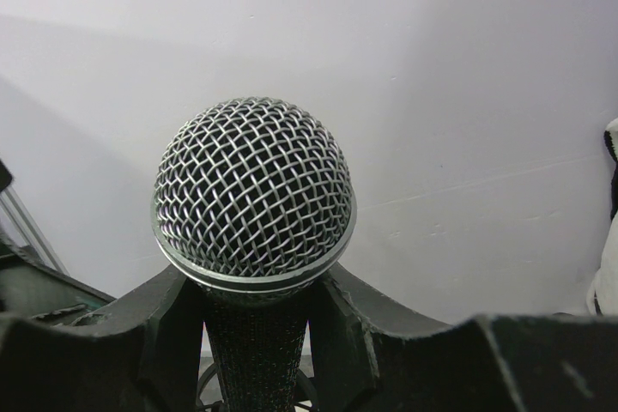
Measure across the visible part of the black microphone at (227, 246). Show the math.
Actual size ≈ 4.2 cm
Endpoints: (152, 221), (316, 277)
Apparent size = √((316 - 152)² + (277 - 221)²) = 173 px
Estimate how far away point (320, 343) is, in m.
0.095
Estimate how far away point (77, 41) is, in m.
0.594
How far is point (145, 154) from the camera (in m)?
0.647
